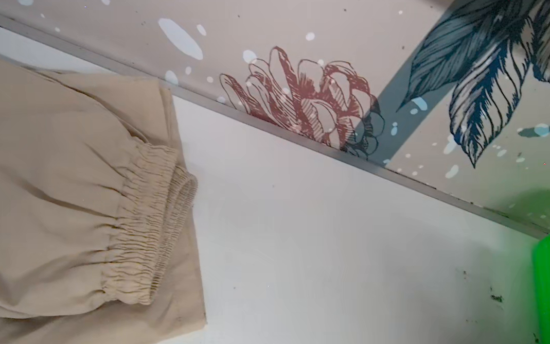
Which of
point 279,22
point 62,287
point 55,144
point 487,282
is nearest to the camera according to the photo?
point 62,287

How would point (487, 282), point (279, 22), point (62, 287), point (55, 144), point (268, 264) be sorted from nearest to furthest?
point (62, 287) < point (55, 144) < point (268, 264) < point (279, 22) < point (487, 282)

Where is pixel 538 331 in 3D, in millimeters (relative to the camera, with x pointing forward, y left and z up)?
(519, -407, -232)

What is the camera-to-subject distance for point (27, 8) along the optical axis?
0.451 metres

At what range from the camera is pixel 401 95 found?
50.9 centimetres

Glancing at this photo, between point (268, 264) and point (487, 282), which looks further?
point (487, 282)

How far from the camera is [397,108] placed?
0.525 m

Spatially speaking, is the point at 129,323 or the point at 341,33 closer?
the point at 129,323

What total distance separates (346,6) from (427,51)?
0.121 metres

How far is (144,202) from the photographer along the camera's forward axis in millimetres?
333

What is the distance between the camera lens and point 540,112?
0.512 m

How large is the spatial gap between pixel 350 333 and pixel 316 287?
2.46 inches

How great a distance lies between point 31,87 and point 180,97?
176 mm

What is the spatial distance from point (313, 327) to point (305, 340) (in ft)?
0.054

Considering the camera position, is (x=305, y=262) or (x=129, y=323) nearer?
(x=129, y=323)

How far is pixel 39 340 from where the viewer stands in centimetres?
25.7

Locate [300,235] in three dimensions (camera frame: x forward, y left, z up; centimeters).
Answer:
(44.1, -3.3, -7.7)

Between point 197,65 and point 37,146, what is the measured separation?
0.237m

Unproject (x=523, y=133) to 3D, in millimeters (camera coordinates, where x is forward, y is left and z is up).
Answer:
(541, -380, 53)

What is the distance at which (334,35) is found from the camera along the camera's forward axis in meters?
0.454

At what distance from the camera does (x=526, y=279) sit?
572 mm

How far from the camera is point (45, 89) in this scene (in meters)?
0.356

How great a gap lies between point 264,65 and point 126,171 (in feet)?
0.786
